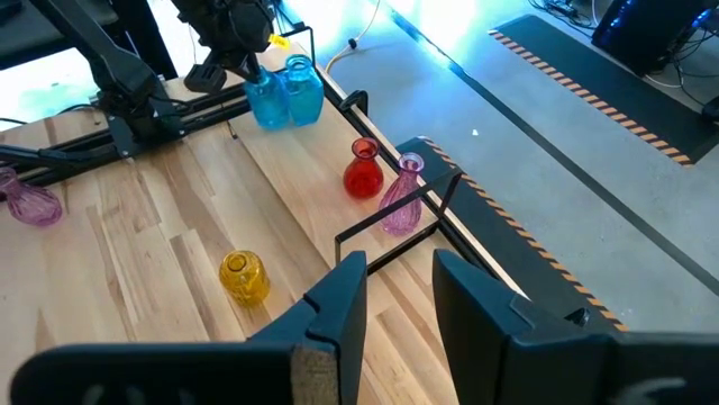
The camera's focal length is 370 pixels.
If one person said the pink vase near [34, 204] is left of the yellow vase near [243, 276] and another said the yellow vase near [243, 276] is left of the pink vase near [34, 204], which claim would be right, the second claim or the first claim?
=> the first claim
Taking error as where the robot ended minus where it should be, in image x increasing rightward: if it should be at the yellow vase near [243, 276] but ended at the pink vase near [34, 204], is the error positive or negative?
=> negative
